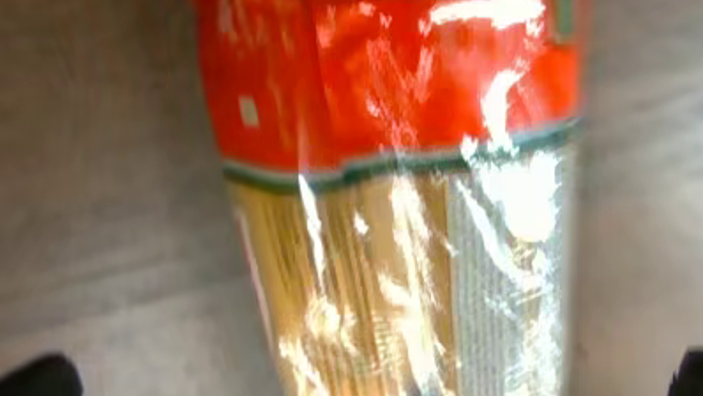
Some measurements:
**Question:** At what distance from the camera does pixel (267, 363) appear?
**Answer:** Approx. 0.185 m

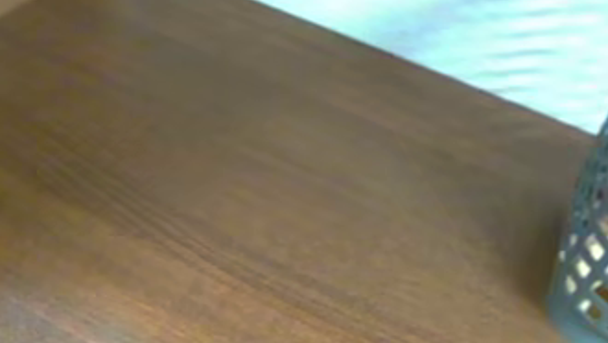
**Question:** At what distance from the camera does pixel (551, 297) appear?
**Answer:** Approx. 0.512 m

